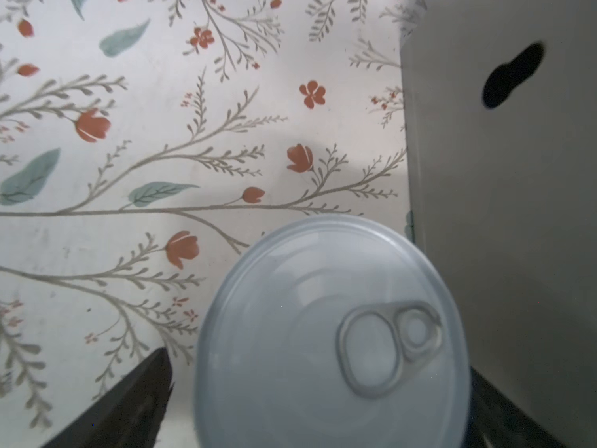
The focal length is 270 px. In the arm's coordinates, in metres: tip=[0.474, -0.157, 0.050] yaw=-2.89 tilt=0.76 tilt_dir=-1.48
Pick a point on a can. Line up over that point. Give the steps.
Can: at (333, 359)
Where the gripper would land: (298, 365)
Error right in the image ≈ 0.005 m
Error up in the image ≈ 0.006 m
Image right, in the arm's axes = (cos(yaw), sin(yaw)) = (cos(-2.89), sin(-2.89)) = (-0.969, -0.249)
Image up, in the arm's axes = (-sin(yaw), cos(yaw)) = (0.249, -0.969)
Move = error right · image right + error up · image up = 0.005 · (-0.969, -0.249) + 0.006 · (0.249, -0.969) = (-0.003, -0.007) m
New position = tip + move = (0.474, -0.157) + (-0.003, -0.007) = (0.471, -0.164) m
Length of the move = √((-0.003)² + (-0.007)²) = 0.008 m
Lined up before moving (within 0.02 m)? 0.008 < 0.02, so yes
